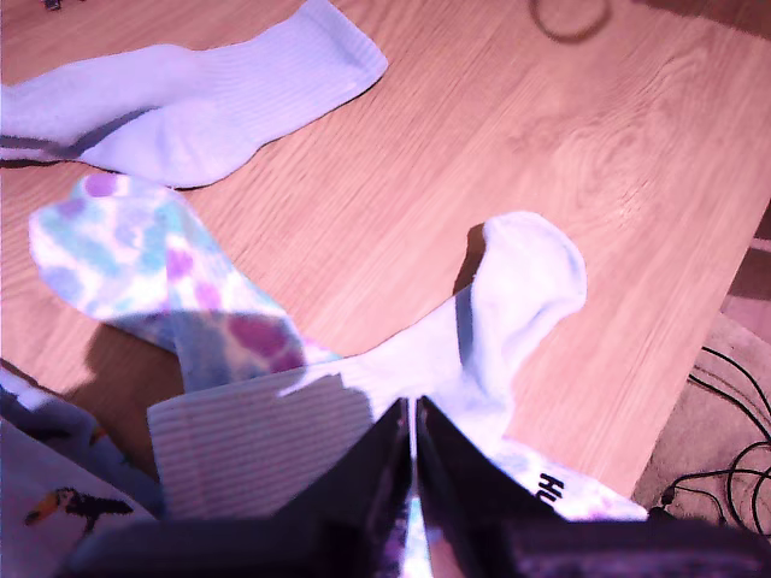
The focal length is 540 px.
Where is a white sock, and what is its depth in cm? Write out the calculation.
Position in the image: (164, 113)
Edge pixels: (176, 46), (212, 180)
Apparent span = √((212 − 176)² + (180 − 46)²) = 139 px
True span ≈ 7.3 cm
Distance from the camera = focal length × true span ÷ apparent span = 540 × 7.3 ÷ 139 = 28.4 cm
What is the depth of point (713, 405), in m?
1.17
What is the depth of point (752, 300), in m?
1.27
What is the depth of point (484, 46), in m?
0.36
